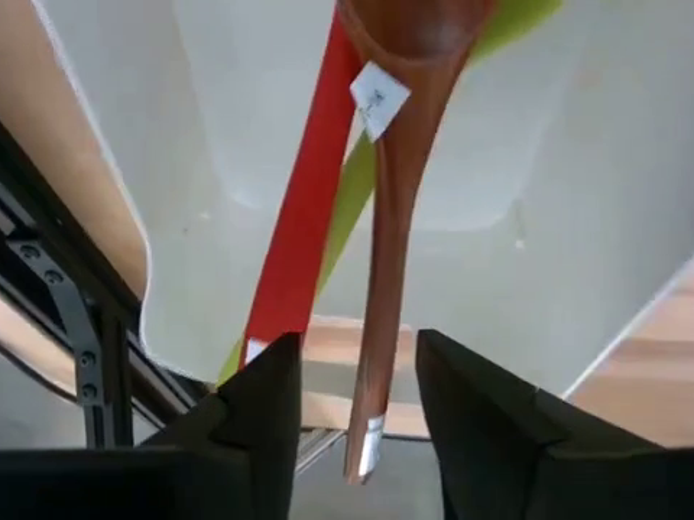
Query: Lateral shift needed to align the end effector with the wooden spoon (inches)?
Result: 0.5 in to the right
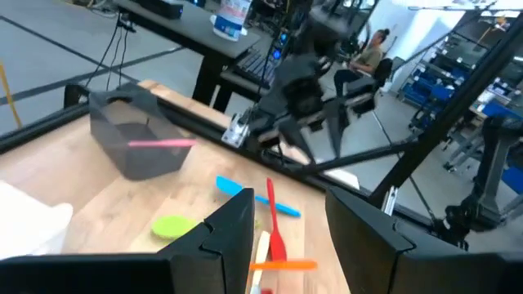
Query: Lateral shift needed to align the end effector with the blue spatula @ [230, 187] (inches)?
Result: 3.1 in to the left
